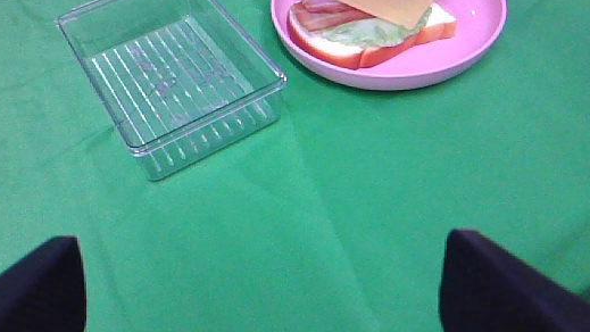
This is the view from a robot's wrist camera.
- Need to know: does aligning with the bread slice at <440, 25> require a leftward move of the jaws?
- nope
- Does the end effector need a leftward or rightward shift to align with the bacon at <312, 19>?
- Should be right.
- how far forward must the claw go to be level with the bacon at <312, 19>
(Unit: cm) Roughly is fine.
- 40 cm more.
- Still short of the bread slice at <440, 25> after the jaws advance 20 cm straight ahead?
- yep
